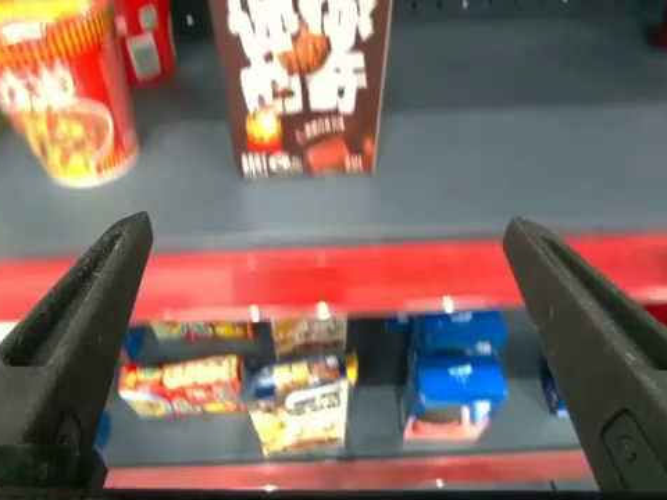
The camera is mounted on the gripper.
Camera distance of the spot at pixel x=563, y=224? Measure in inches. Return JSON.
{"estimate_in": 11.1}

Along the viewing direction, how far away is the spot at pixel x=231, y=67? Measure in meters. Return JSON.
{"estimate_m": 0.245}

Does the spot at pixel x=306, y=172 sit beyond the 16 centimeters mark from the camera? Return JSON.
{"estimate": true}

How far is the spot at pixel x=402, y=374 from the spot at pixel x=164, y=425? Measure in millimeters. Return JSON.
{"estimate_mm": 320}

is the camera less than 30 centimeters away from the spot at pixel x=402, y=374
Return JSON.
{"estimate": false}

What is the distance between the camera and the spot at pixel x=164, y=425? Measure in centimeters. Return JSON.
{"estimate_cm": 56.9}

